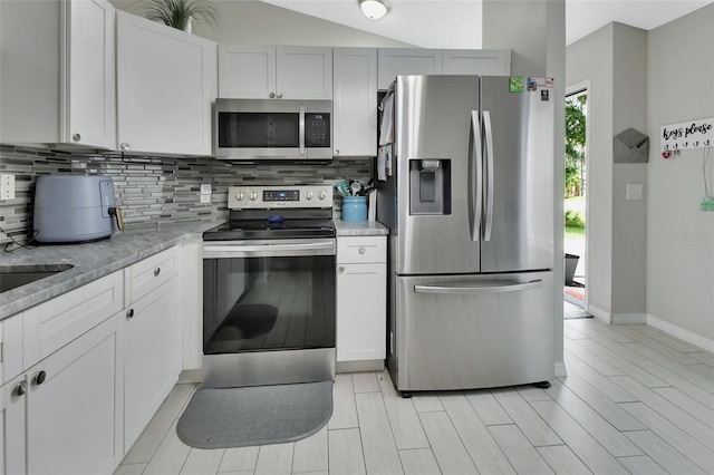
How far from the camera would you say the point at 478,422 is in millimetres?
2043

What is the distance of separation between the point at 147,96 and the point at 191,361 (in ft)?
5.08

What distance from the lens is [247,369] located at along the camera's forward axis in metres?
2.42

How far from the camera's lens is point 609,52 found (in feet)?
11.0

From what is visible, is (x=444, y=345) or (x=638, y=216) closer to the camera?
(x=444, y=345)

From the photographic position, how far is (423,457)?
1.77m

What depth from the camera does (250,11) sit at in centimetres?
324

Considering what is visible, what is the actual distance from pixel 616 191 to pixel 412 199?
7.14 feet

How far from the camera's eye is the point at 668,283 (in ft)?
10.7

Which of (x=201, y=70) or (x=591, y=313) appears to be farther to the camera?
(x=591, y=313)

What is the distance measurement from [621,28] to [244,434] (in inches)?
158

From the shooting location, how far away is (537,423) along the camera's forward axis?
2023 mm

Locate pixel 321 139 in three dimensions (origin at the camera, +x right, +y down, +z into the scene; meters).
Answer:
(-0.23, -0.63, 2.63)

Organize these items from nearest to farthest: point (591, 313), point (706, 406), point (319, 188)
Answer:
1. point (706, 406)
2. point (319, 188)
3. point (591, 313)

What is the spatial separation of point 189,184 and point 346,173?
3.80ft

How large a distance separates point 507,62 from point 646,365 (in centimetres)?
224

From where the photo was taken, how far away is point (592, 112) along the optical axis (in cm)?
360

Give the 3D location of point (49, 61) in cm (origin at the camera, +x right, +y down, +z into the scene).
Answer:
(-131, -75, 173)

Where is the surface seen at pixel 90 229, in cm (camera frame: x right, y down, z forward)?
(-126, -4, 192)

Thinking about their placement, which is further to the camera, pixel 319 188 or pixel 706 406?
pixel 319 188

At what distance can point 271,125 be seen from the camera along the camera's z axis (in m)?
2.60

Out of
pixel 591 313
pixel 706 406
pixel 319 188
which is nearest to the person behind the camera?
pixel 706 406

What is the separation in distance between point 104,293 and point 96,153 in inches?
52.1
